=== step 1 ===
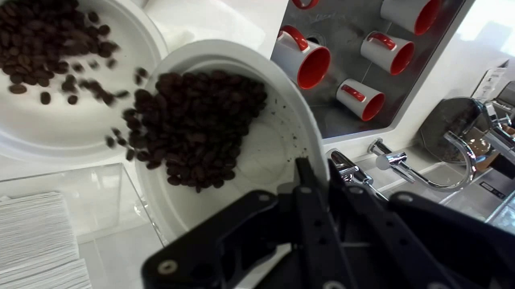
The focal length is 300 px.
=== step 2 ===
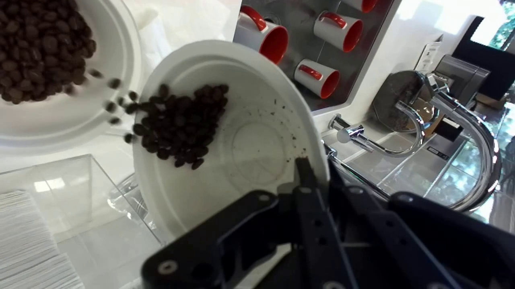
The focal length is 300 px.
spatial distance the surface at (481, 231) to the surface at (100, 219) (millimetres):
435
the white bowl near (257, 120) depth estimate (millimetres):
197
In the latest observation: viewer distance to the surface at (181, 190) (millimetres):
224
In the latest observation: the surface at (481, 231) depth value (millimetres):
100
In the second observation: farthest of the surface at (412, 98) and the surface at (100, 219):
surface at (412, 98)
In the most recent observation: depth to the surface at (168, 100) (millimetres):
200
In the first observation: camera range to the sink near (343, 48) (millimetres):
770
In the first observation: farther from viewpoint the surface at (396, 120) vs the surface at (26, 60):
surface at (396, 120)
